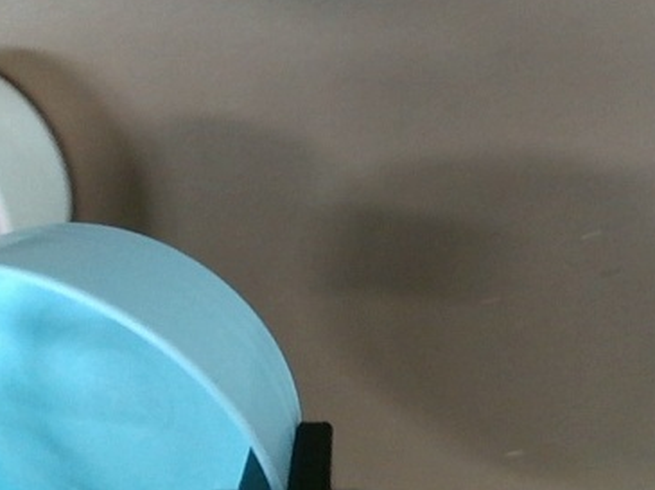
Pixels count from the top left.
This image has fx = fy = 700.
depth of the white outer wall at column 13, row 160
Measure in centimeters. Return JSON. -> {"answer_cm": 26}
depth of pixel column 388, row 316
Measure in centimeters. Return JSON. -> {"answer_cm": 25}
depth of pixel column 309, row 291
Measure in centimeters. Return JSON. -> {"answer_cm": 26}
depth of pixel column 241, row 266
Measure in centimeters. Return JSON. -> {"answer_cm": 27}
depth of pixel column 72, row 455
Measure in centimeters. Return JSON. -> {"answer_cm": 18}
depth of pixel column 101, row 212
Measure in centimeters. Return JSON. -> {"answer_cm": 29}
